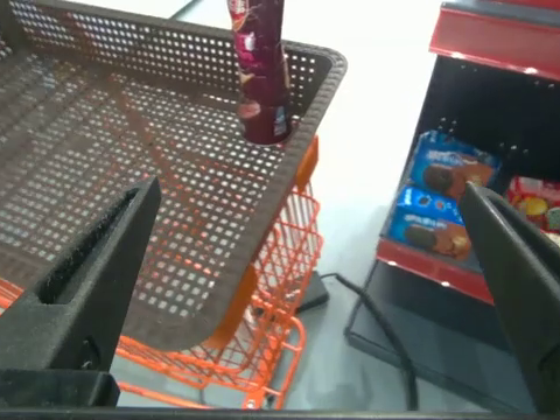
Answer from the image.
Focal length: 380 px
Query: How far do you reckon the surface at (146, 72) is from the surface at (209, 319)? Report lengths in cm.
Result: 38.0 cm
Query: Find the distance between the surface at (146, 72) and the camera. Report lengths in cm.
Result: 50.3 cm
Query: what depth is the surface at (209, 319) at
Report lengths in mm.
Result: 248 mm
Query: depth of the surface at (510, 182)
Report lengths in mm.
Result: 613 mm
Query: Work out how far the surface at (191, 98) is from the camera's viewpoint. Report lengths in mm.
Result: 485 mm
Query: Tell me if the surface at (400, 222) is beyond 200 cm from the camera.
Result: No
